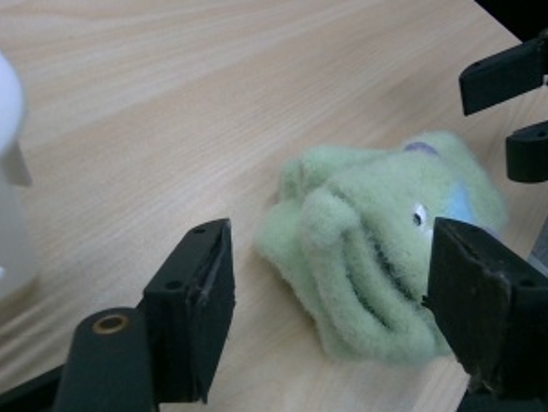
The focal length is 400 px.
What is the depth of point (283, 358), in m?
0.147
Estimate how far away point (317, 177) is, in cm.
15.4
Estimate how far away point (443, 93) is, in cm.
27.3
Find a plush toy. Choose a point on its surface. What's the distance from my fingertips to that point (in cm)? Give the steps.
Where the fingertips would meet: at (335, 245), depth ≈ 11.4 cm
Plush toy: at (346, 230), depth ≈ 12.8 cm
Ahead = object depth - fingertip depth = 12.8 - 11.4 = 1.4 cm
Right of the fingertips ≈ 0.5 cm
Down from the fingertips ≈ -0.4 cm
Straight-line distance = sqrt(ahead^2 + right^2 + down^2) = sqrt(1.4^2 + 0.5^2 + (-0.4)^2) = 1.5 cm
